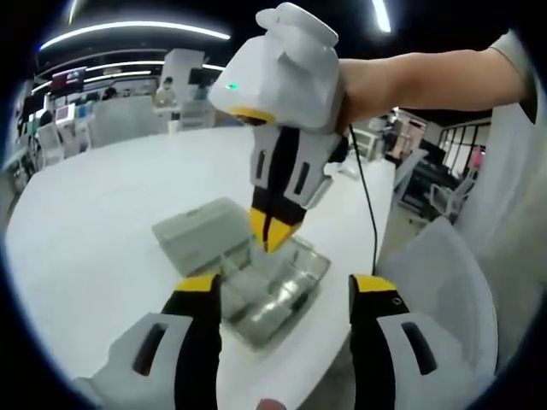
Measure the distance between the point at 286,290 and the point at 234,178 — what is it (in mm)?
374

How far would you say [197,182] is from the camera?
0.47 metres

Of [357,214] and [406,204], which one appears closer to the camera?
[357,214]

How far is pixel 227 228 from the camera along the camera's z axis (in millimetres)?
299

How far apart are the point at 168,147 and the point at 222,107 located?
2.549 ft

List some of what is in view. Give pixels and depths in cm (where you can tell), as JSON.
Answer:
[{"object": "black cable", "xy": [366, 190]}, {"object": "box", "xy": [278, 295], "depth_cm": 23.3}, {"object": "chair", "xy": [444, 286]}, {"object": "grey lid", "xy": [201, 224], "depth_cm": 29.6}]

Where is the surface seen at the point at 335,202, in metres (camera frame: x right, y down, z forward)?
(0.158, 0.012, 0.519)

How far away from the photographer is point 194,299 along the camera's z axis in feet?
0.25

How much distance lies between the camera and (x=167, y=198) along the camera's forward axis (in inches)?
14.60

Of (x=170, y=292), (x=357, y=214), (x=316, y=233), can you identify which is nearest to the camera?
(x=170, y=292)

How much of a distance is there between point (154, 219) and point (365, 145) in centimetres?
135.1

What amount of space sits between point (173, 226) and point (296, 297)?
22.4cm

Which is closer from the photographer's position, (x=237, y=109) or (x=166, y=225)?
(x=237, y=109)

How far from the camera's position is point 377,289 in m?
0.08

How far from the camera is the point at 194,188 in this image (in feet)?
1.42

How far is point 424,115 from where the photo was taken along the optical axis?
3.63m

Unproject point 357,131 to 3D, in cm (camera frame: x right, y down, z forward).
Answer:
(59.0, -51.9, 125.8)

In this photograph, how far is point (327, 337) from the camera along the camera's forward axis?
0.18 metres
